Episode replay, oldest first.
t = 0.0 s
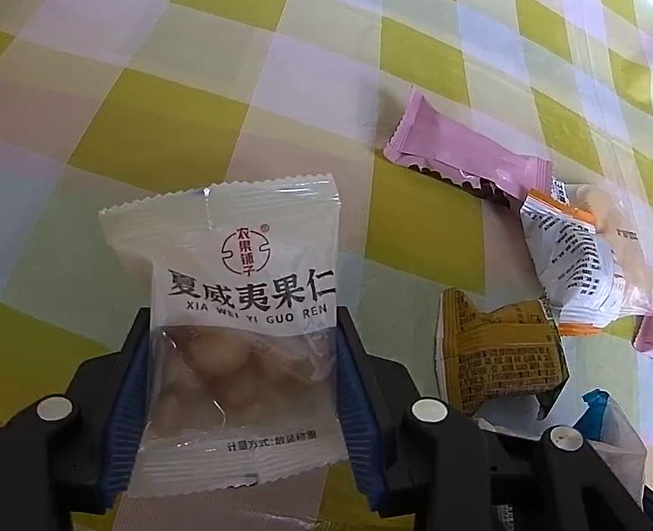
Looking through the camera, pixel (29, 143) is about 144 millimetres away.
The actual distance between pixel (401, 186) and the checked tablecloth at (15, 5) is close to 198 millimetres.
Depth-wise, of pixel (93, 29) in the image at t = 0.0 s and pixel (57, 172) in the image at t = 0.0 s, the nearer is pixel (57, 172) in the image at t = 0.0 s.
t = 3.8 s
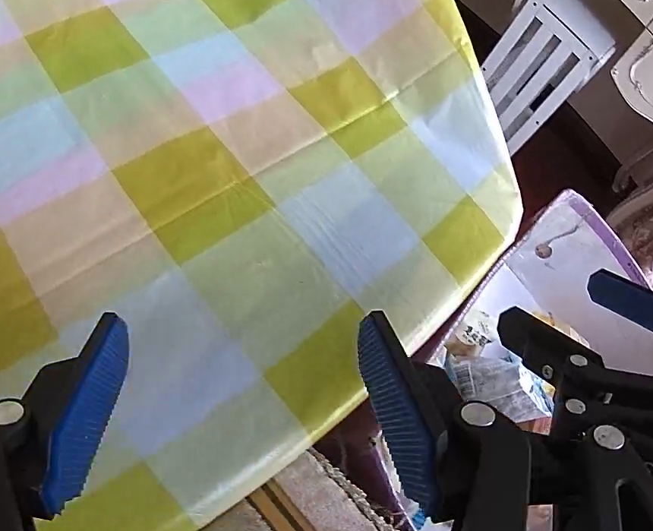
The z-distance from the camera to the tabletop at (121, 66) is 218 millimetres.
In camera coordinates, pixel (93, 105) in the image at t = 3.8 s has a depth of 202 millimetres.
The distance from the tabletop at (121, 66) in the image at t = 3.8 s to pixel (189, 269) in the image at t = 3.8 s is 123 millimetres.
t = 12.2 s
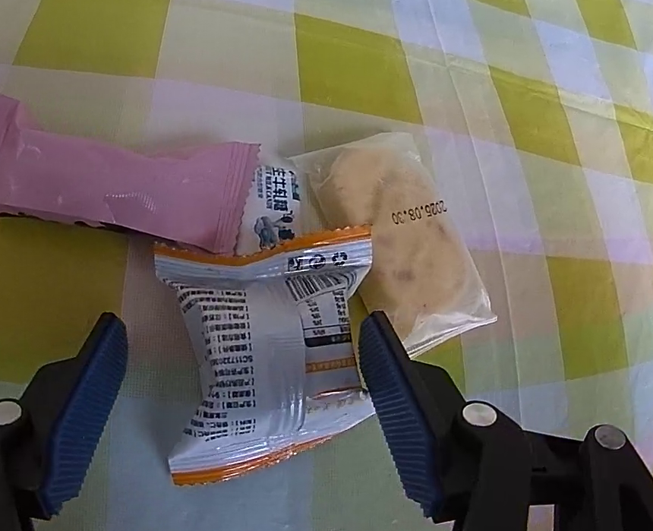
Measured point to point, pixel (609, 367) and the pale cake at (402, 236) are 137 millimetres apart.
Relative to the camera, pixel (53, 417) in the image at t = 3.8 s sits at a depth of 72 millimetres.
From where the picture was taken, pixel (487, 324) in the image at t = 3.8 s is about 374 millimetres away.
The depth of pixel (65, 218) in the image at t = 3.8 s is 176 millimetres.
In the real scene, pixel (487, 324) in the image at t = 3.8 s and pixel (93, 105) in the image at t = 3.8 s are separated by 330 millimetres, point to point.
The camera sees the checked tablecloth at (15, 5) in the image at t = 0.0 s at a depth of 156 millimetres.
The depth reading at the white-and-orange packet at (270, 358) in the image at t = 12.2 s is 105 millimetres.
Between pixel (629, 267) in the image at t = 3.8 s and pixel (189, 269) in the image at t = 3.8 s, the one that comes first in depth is pixel (189, 269) in the image at t = 3.8 s.
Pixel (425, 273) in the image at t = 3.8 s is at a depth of 239 millimetres.
